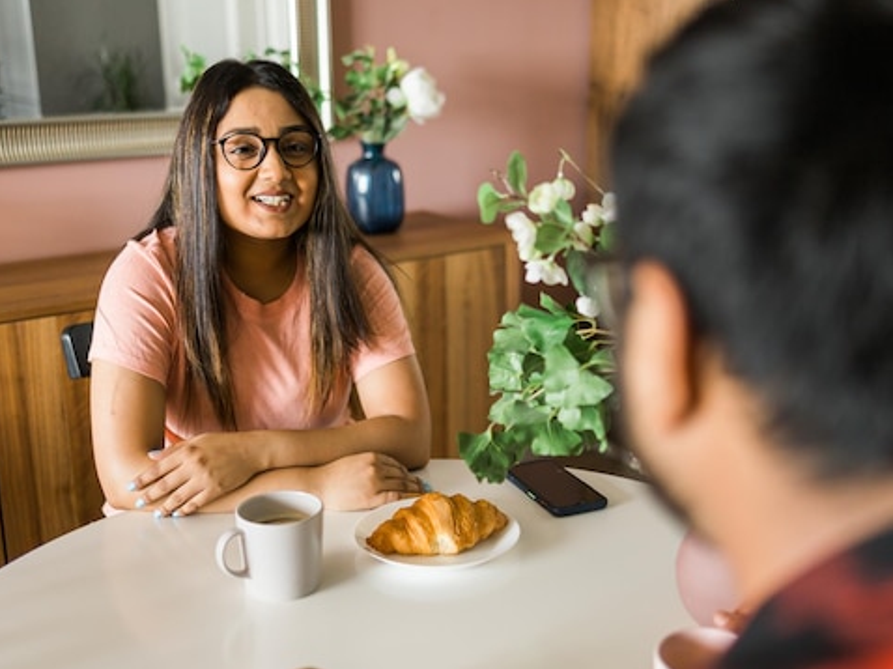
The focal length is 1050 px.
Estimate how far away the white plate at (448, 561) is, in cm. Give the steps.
Edge pixels: (354, 529), (519, 538)
True size ≈ 19.2 cm
Apparent size = sqrt((519 - 354)^2 + (538 - 529)^2) = 165 px
Distance = focal length * true size / apparent size = 1050 * 19.2 / 165 = 122.2 cm
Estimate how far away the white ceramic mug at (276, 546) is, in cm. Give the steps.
Edge pixels: (271, 492), (270, 601)
True size ≈ 11.6 cm
Apparent size = sqrt((271 - 270)^2 + (601 - 492)^2) = 109 px
Distance = focal length * true size / apparent size = 1050 * 11.6 / 109 = 111.7 cm
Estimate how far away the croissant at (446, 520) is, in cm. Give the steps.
Edge pixels: (377, 526), (507, 525)
True size ≈ 15.0 cm
Apparent size = sqrt((507 - 377)^2 + (526 - 525)^2) = 130 px
Distance = focal length * true size / apparent size = 1050 * 15.0 / 130 = 121.2 cm
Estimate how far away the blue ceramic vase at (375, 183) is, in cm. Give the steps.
Edge pixels: (372, 143), (378, 235)
True size ≈ 24.4 cm
Apparent size = sqrt((378 - 372)^2 + (235 - 143)^2) = 92 px
Distance = focal length * true size / apparent size = 1050 * 24.4 / 92 = 278.5 cm
